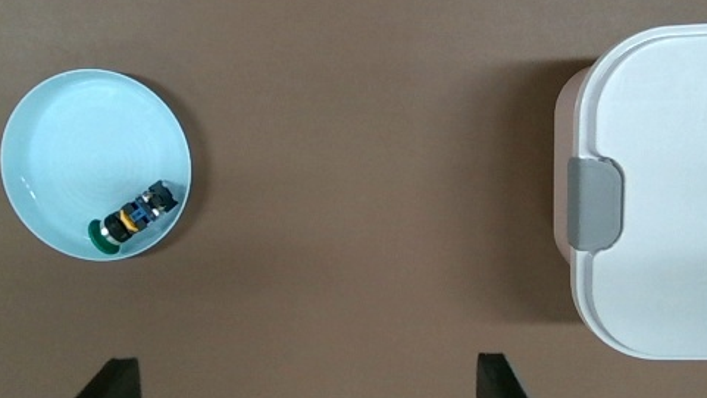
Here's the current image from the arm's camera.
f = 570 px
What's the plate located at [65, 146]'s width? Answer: 186 mm
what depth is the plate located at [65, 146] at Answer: 556 mm
